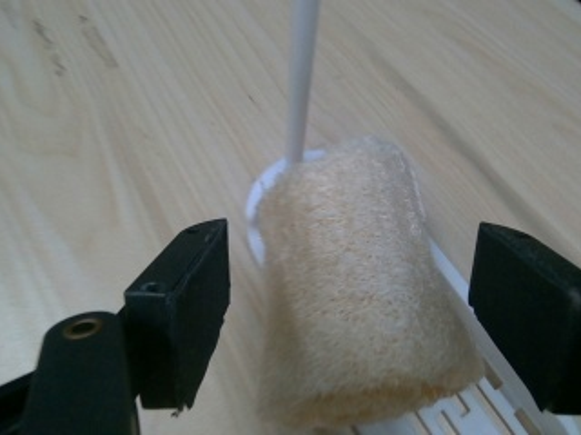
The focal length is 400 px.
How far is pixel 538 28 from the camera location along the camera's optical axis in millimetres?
260

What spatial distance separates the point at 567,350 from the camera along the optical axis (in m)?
0.06

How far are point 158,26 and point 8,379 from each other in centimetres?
20.1

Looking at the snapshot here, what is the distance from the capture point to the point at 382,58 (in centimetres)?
23.9

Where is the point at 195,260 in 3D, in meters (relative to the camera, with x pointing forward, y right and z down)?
(0.080, -0.019, 0.008)

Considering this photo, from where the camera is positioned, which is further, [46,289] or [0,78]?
[0,78]

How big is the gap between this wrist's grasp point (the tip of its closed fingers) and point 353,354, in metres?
0.03

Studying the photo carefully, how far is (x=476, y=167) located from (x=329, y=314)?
0.436 feet

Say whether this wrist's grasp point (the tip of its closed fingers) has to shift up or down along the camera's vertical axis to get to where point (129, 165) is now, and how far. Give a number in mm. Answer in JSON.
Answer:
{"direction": "up", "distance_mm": 32}

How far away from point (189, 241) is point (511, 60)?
25.0 centimetres

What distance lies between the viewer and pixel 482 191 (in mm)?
197

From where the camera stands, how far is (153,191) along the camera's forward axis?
18.9cm

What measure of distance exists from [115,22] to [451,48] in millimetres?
209

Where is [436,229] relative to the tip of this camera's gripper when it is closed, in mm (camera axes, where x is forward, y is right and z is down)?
(73, 55, -1)

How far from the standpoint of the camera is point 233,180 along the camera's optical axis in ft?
0.64

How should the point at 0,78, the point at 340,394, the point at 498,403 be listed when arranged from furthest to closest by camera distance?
the point at 0,78
the point at 498,403
the point at 340,394

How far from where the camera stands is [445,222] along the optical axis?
187mm

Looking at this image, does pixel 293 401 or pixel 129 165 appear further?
pixel 129 165

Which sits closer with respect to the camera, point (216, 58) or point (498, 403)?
point (498, 403)

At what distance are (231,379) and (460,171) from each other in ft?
0.49

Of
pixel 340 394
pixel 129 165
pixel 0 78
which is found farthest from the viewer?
pixel 0 78

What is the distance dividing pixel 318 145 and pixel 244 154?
1.52 inches

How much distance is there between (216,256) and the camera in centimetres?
8.9

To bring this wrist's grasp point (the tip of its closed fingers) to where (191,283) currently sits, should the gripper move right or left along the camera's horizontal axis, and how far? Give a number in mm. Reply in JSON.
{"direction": "left", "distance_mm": 33}

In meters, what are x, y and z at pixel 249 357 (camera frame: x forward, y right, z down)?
(0.156, -0.016, 0.055)

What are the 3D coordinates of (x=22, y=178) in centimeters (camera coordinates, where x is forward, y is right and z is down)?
(19.0, -12.4, -1.8)

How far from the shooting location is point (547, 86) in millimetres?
234
